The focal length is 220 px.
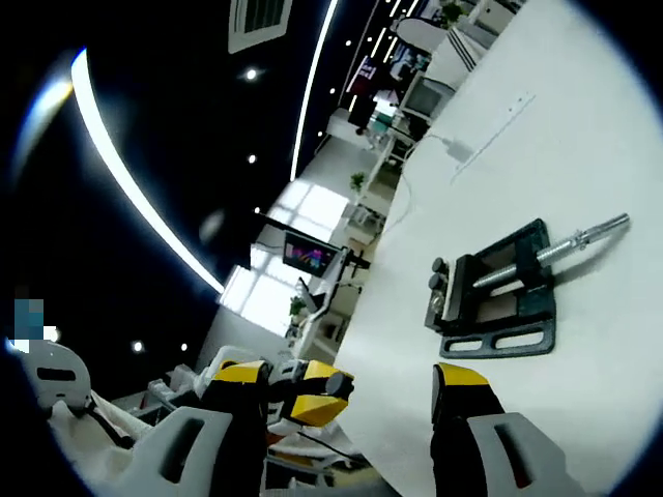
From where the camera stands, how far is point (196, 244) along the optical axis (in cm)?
287.3

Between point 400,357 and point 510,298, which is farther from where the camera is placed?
point 400,357

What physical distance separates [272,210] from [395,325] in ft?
15.565

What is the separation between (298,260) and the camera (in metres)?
1.019

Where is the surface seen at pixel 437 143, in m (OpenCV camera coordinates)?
(0.339, -0.431, 0.650)

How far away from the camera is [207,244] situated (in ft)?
3.633

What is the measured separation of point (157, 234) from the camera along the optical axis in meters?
1.480

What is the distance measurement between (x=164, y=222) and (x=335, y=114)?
14.938ft

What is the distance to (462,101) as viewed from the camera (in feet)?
1.724

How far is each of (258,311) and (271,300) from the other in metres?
0.362

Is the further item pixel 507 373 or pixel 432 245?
pixel 432 245

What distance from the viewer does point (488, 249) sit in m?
0.230

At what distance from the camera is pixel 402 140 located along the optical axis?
141.11 inches

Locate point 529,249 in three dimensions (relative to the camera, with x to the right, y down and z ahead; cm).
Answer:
(15.1, -1.2, 13.0)

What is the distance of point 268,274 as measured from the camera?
444.3cm

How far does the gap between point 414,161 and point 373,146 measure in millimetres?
3599

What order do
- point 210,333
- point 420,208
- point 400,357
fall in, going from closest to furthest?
point 400,357
point 420,208
point 210,333

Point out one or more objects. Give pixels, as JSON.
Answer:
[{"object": "screw", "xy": [585, 235]}]
